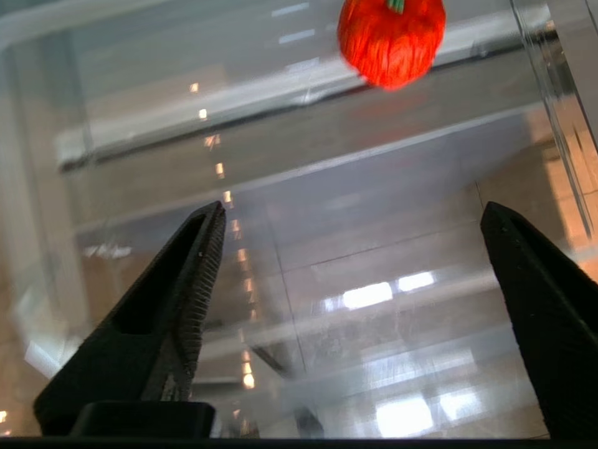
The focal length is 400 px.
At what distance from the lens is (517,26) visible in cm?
35.7

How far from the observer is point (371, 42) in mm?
268

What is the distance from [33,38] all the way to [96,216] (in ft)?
0.531

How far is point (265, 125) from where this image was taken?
395 mm

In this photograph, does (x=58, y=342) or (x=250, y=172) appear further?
(x=250, y=172)

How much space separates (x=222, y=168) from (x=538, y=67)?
31.8 centimetres

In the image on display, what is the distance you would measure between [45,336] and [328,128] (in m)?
0.283

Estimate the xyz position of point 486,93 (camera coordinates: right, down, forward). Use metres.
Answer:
(0.182, -0.127, 0.376)

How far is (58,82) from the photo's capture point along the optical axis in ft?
1.069

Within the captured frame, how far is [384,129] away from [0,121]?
31.8 cm

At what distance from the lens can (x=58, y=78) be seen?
32.4cm

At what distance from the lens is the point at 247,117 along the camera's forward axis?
396 mm

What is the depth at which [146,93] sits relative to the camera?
0.353 metres

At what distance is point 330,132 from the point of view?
0.390 meters

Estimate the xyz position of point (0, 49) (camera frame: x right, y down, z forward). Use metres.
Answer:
(-0.209, -0.122, 0.293)

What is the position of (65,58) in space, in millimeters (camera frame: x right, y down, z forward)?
(-177, -126, 315)

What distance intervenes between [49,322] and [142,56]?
8.47 inches

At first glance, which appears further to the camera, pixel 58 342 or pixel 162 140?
pixel 162 140

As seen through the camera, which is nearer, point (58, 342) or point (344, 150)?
point (58, 342)

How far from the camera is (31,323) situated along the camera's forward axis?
0.276 meters

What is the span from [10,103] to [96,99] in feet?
0.195
